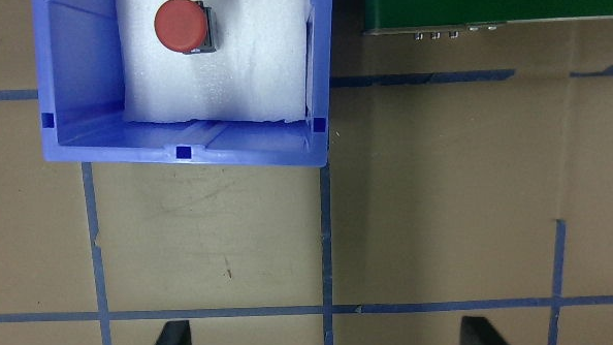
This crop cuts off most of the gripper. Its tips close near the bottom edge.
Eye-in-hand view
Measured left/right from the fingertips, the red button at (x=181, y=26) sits 3.5 inches to the left.
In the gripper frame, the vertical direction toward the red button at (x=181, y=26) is up.
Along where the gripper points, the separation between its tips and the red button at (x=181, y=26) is 8.0 inches.
